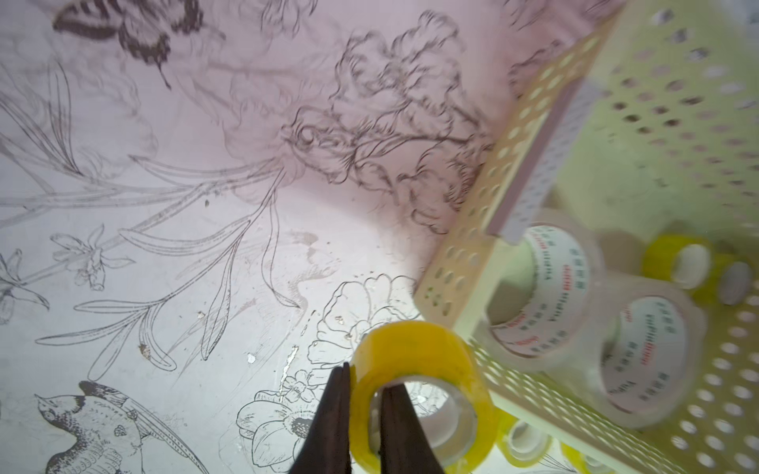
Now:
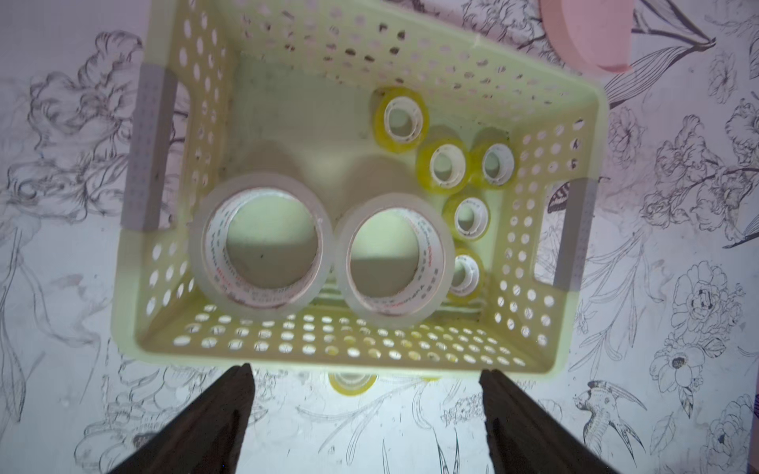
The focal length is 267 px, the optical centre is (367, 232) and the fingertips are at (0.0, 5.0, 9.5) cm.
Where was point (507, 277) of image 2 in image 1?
[706, 404]
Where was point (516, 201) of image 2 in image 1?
[738, 329]
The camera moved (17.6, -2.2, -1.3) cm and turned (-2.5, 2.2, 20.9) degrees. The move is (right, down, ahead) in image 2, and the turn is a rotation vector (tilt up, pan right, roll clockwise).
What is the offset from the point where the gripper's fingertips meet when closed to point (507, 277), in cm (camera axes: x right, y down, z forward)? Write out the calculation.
In image 1: (706, 404)
Lens distortion: small
Corrected for the turn = (706, 404) rotated by (2.5, -2.2, -20.9) degrees = (709, 260)
Shift in x = 709 - 507 = 202 px
Pixels from centre = 709 - 367 = 342 px
Depth = (focal length * move right - pixels from centre * move ahead) / shift = (267 * 17.6 - 342 * (-1.3)) / 202 = (4699.2 - (-444.6)) / 202 = 5143.8 / 202 = 25.5 cm
Right of the camera ≈ 13.5 cm
Down from the camera ≈ 4.0 cm
From the fingertips = (right, down, depth) - fingertips = (13.5, 4.0, 25.5) - (0.0, 5.0, 9.5) = (13.5, -1.0, 16.0) cm
Would closing now pinch that exact spot? no
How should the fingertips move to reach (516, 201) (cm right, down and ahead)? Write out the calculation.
In image 1: (738, 329)
Lens distortion: small
Corrected for the turn = (738, 329) rotated by (2.5, -2.2, -20.9) degrees = (716, 183)
Shift in x = 716 - 516 = 200 px
Pixels from centre = 716 - 367 = 349 px
Depth = (focal length * move right - pixels from centre * move ahead) / shift = (267 * 17.6 - 349 * (-1.3)) / 200 = (4699.2 - (-453.7)) / 200 = 5152.9 / 200 = 25.8 cm
Right of the camera ≈ 14.5 cm
Down from the camera ≈ -2.8 cm
From the fingertips = (right, down, depth) - fingertips = (14.5, -2.8, 25.8) - (0.0, 5.0, 9.5) = (14.5, -7.8, 16.3) cm
Would closing now pinch that exact spot? no
